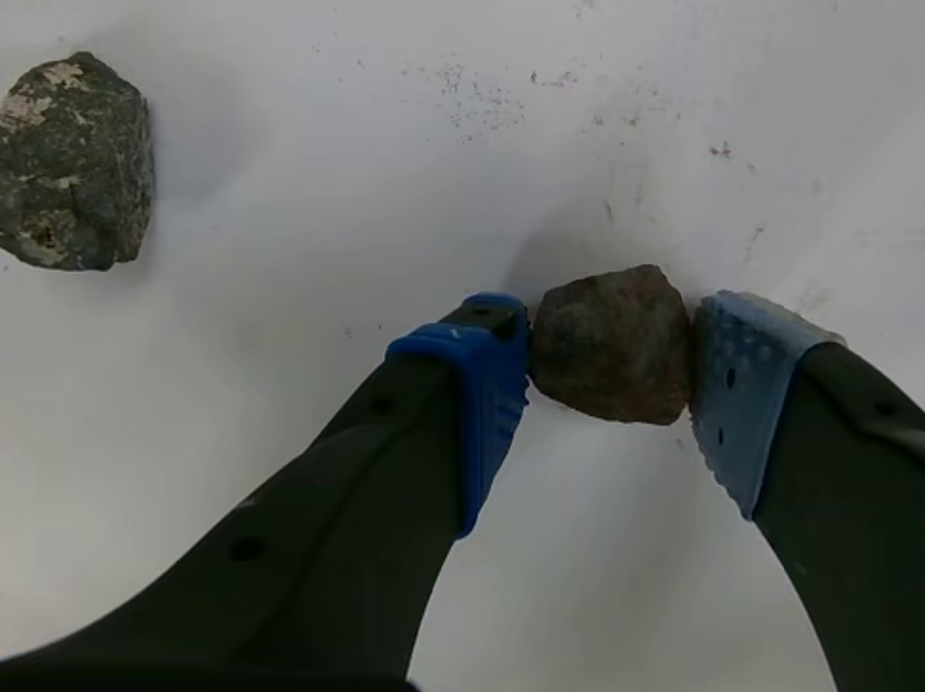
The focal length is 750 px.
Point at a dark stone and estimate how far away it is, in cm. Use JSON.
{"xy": [59, 173], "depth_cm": 9.1}
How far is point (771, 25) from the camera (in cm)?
10.0
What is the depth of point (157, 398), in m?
0.124
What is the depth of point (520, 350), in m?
0.122
